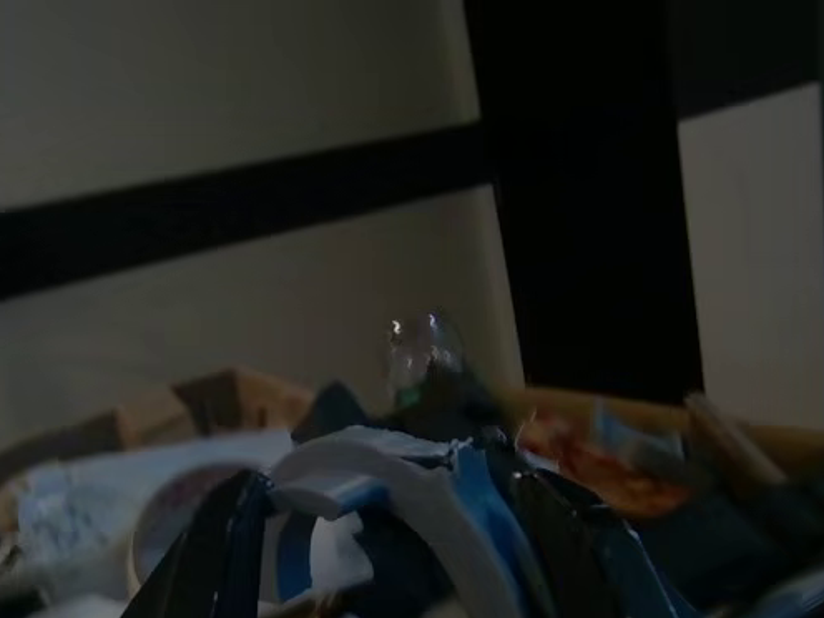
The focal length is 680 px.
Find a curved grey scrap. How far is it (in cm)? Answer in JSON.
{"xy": [359, 465], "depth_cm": 10.4}
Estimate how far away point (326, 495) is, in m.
0.100
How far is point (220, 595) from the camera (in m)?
0.077
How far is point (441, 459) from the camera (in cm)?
9.8
